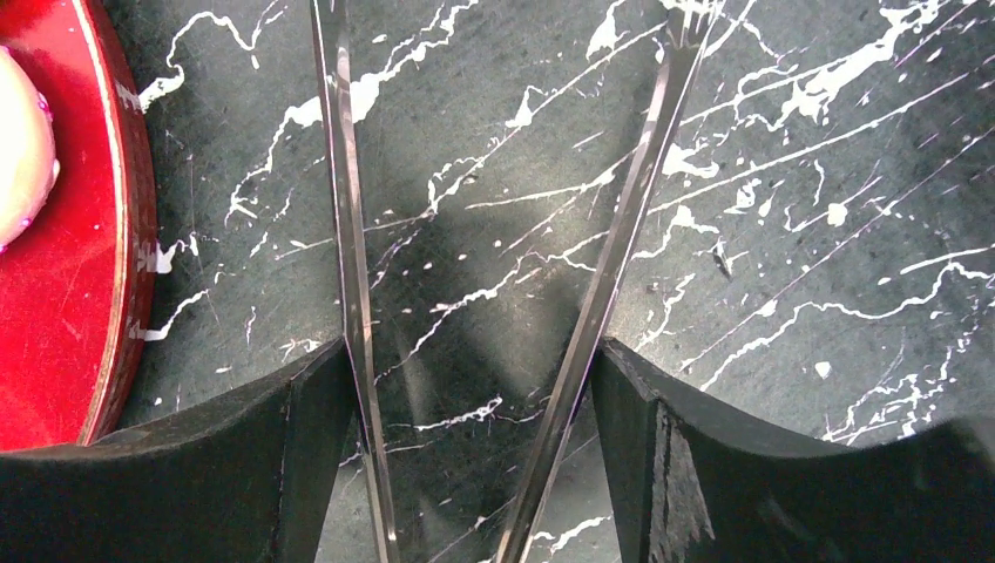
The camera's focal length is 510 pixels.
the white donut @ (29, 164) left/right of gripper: left
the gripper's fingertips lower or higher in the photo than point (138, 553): higher
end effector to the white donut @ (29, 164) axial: 2.1cm
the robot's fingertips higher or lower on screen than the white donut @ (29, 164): lower
